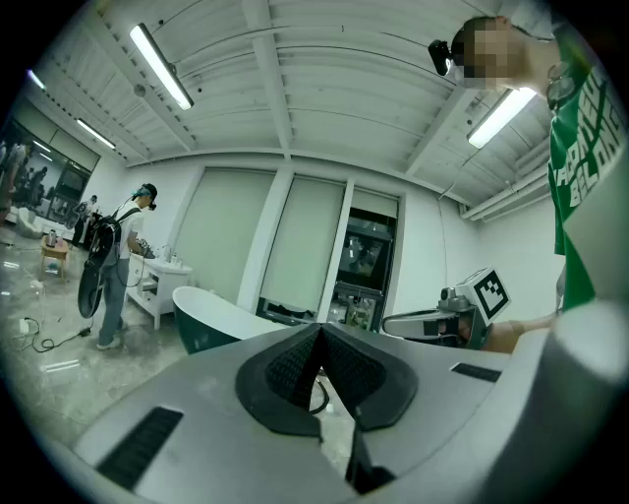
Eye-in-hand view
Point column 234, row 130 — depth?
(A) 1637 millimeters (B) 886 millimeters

A

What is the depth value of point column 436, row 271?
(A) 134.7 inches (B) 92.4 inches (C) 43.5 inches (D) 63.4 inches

D

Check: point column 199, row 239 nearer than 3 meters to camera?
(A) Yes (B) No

A

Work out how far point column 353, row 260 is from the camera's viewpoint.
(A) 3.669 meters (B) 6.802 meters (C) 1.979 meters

C

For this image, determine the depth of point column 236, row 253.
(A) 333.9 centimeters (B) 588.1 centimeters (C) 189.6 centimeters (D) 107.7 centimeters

C

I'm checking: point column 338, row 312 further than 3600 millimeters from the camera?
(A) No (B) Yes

A

